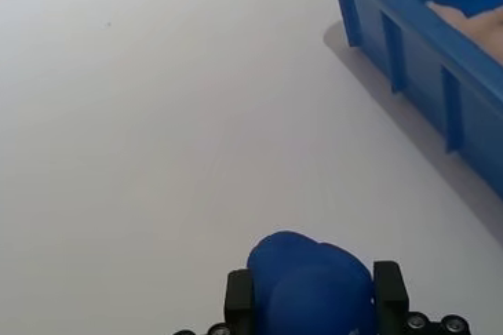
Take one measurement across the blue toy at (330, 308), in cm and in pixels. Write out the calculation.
Actual span ≈ 3.4 cm
Edge pixels: (257, 315), (373, 304)
Apparent span = sqrt((373 - 257)^2 + (315 - 304)^2) = 117 px
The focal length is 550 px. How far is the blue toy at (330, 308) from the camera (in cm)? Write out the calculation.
Depth = focal length * actual span / apparent span = 550 * 3.4 / 117 = 16.0 cm
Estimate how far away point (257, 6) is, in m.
0.35
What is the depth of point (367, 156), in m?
0.24
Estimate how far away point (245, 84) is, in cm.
29.7
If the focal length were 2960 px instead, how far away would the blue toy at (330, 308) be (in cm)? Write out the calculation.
Depth = focal length * actual span / apparent span = 2960 * 3.4 / 117 = 86.0 cm
